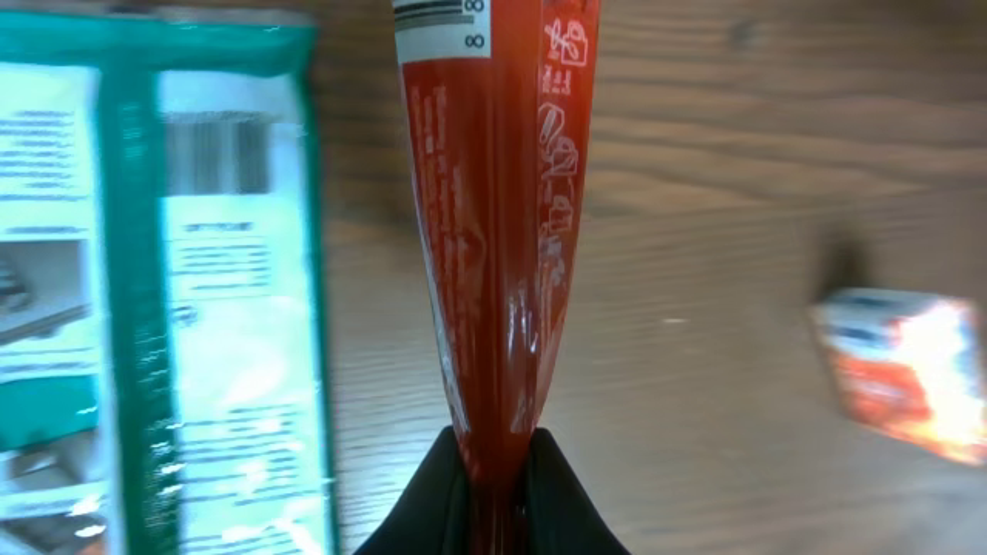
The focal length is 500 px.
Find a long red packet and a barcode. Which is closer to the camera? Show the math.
Long red packet: at (495, 54), depth ≈ 6.4 cm
Barcode: at (218, 141), depth ≈ 18.1 cm
Depths: 6.4 < 18.1
Closer: long red packet
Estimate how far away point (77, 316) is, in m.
0.17
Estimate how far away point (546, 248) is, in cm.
7.4
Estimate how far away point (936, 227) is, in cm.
27.7
